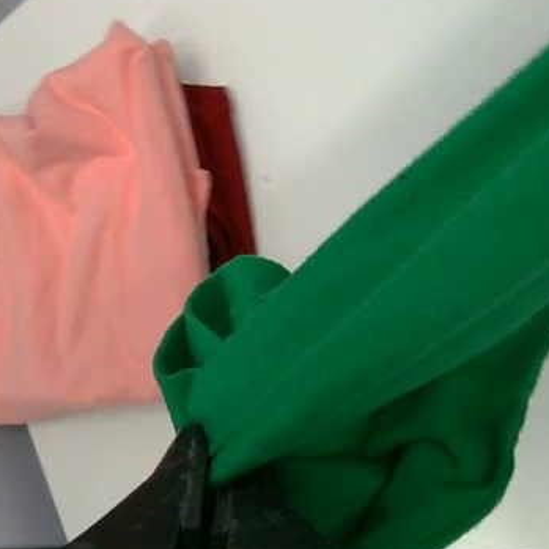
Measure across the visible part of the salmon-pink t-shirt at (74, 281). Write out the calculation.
Real span ≈ 22.5 cm
Edges: (43, 80), (94, 407)
Span in the image = sqrt((94 - 43)^2 + (407 - 80)^2) = 331 px
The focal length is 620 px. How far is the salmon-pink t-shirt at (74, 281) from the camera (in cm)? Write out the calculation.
Depth = focal length * real span / span in the image = 620 * 22.5 / 331 = 42.1 cm
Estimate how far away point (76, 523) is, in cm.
51.0
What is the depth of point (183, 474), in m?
0.107
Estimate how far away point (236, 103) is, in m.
0.423
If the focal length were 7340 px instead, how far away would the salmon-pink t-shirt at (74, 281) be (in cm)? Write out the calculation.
Depth = focal length * real span / span in the image = 7340 * 22.5 / 331 = 498.9 cm
